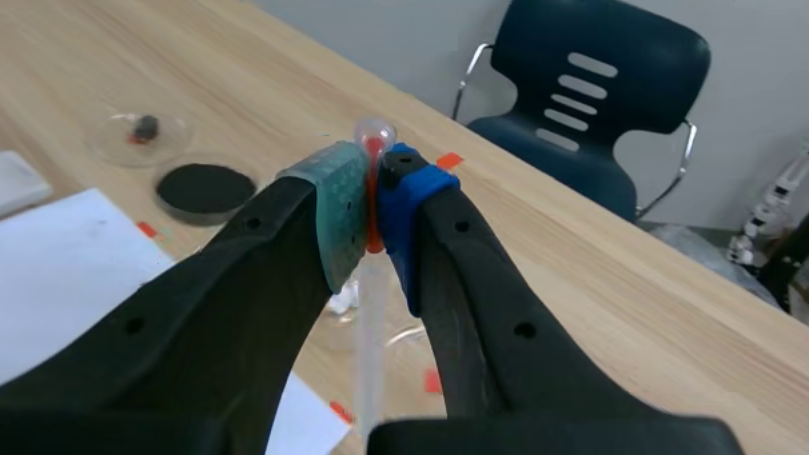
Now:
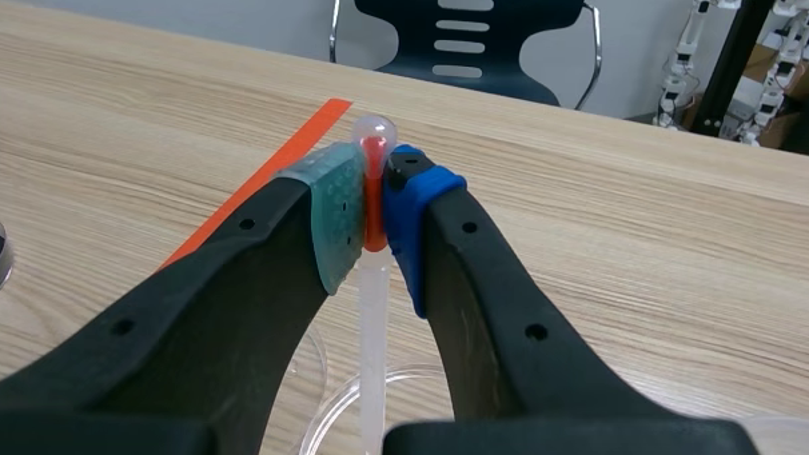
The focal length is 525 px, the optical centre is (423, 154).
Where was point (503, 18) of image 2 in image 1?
[611, 109]
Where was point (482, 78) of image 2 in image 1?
[578, 152]
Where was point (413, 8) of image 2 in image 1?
[535, 77]
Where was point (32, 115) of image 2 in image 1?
[267, 102]
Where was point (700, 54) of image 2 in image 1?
[799, 192]
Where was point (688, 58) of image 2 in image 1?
[785, 193]
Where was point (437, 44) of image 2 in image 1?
[547, 112]
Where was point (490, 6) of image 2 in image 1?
[603, 95]
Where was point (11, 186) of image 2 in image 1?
[254, 147]
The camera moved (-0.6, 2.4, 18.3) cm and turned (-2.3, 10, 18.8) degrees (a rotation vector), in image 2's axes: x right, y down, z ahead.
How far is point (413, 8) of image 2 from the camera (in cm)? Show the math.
Match in image 1: (535, 77)
Lens distortion: small
Corrected for the turn = (535, 77) rotated by (2.3, -10, -18.8) degrees = (410, 40)
Shift in y = 40 - 8 = 32 px
Pixels from centre = 40 - 154 = -114 px
Depth = (focal length × move down - pixels from centre × move ahead) / shift = (525 × 2.4 - (-114) × 18.3) / 32 = (1260 - (-2086.2)) / 32 = 3346.2 / 32 = 104.6 cm
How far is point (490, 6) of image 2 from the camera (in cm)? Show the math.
Match in image 1: (603, 95)
Lens distortion: small
Corrected for the turn = (603, 95) rotated by (2.3, -10, -18.8) degrees = (477, 38)
Shift in y = 38 - 6 = 32 px
Pixels from centre = 38 - 154 = -116 px
Depth = (focal length × move down - pixels from centre × move ahead) / shift = (525 × 2.4 - (-116) × 18.3) / 32 = (1260 - (-2122.8)) / 32 = 3382.8 / 32 = 105.7 cm
